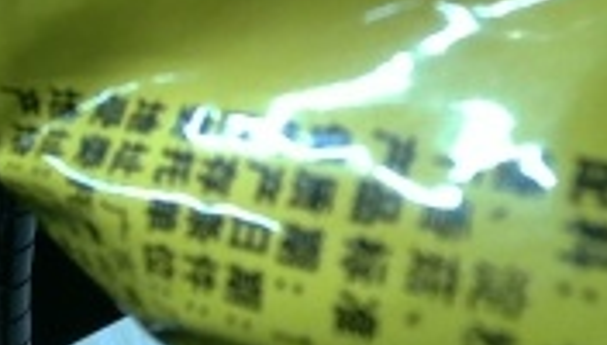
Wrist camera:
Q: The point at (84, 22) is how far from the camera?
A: Approx. 6.5 centimeters
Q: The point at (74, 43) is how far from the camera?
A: Approx. 6.7 centimeters
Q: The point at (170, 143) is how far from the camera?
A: Approx. 6.3 centimeters
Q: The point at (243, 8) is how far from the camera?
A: Approx. 6.2 centimeters
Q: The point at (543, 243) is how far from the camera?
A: Approx. 5.1 centimeters
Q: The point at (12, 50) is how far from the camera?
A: Approx. 6.7 centimeters
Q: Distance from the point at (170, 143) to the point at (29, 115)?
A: Approx. 1.7 centimeters
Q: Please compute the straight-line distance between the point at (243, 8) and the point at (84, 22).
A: Approx. 1.5 centimeters
